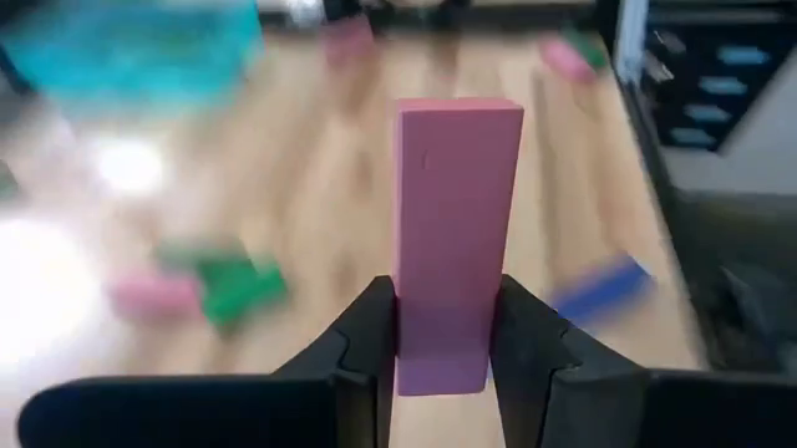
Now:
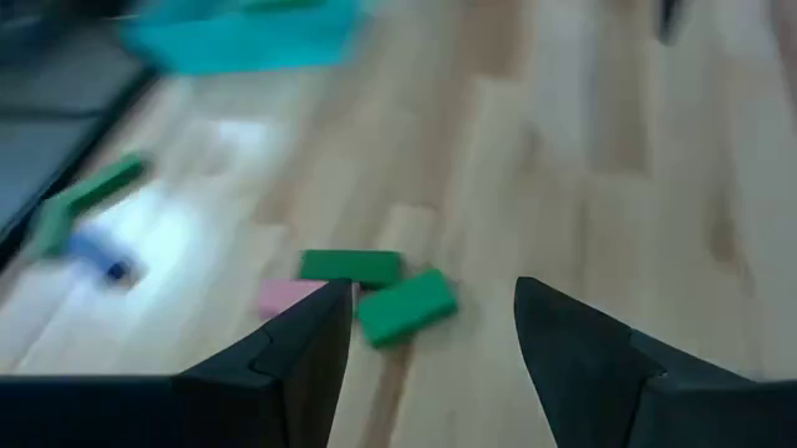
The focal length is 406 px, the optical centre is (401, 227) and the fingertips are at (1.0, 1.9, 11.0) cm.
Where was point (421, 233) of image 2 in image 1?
[264, 236]
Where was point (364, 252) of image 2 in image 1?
[214, 249]
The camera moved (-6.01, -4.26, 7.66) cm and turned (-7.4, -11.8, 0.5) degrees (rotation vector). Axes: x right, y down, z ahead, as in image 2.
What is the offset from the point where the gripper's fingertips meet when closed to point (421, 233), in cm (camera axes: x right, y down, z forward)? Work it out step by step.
In image 1: (264, 236)
Lens distortion: small
Corrected for the turn = (264, 236) rotated by (7.4, 11.8, -0.5) degrees = (352, 185)
Disparity in x = 352 - 421 = -69 px
Pixels from centre = 352 - 401 = -49 px
Depth = (focal length * move right - pixels from centre * move ahead) / disparity = (406 * (-6.01) - (-49) * 7.66) / (-69) = (-2440.06 - (-375.34)) / (-69) = -2064.72 / (-69) = 29.9 cm
Right of the camera = (x - centre x) * depth / focal length = (421 - 401) * 29.9 / 406 = 1.5 cm
Down from the camera = (y - centre y) * depth / focal length = (233 - 227) * 29.9 / 406 = 0.4 cm
From the fingertips = (right, down, depth) - fingertips = (1.5, 0.4, 29.9) - (1.0, 1.9, 11.0) = (0.5, -1.5, 18.9) cm
Between the fingers? no
